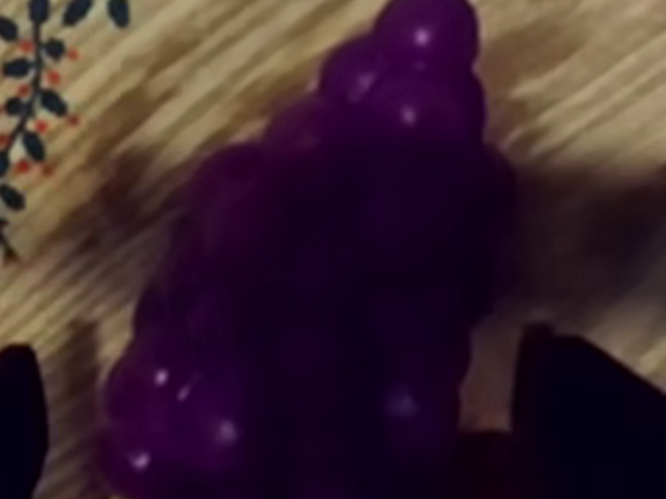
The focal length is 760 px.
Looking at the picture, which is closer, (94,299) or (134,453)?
(134,453)

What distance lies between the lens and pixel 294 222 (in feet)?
0.396

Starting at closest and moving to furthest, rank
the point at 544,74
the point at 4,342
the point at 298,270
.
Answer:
the point at 298,270 → the point at 544,74 → the point at 4,342

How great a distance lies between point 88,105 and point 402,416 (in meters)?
0.101

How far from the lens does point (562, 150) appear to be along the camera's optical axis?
16.0cm

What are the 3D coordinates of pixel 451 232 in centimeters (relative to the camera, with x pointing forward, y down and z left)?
(12.6, -0.3, -2.0)

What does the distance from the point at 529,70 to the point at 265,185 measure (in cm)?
7.1

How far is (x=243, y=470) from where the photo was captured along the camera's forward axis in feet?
0.396

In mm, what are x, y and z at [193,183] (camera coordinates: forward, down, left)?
(134, -12, 25)

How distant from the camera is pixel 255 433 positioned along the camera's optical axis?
0.120 meters

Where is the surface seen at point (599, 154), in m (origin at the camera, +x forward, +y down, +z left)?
(0.159, -0.021, -0.059)

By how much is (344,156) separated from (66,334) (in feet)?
0.312

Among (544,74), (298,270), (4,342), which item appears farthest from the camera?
(4,342)

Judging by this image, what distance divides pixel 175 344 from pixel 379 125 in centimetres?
5.0

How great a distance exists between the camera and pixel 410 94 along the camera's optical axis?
0.125 meters

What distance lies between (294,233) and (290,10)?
0.063m

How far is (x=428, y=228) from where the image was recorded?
124mm

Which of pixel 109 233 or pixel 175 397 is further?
pixel 109 233

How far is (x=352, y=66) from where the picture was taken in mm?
129

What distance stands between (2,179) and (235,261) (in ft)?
0.274

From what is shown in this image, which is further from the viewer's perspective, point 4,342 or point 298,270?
point 4,342

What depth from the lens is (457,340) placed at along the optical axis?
5.17 inches

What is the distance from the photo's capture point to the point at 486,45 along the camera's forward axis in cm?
15.8
